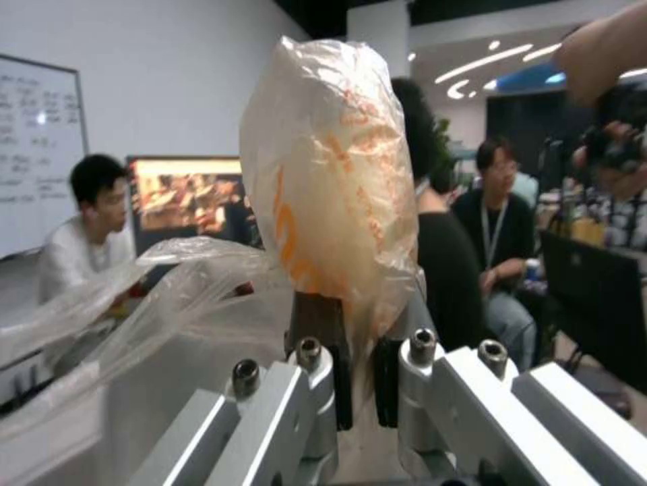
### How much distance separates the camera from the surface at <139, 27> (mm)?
Depth: 2608 mm.

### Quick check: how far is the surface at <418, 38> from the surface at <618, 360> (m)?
Estimated: 4.812 m.

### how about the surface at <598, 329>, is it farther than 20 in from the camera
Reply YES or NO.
YES

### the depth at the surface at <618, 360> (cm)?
Approximately 108.9 cm.

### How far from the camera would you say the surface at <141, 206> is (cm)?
111.5 cm or so.

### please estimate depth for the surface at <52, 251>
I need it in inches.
It's about 50.5 in away.

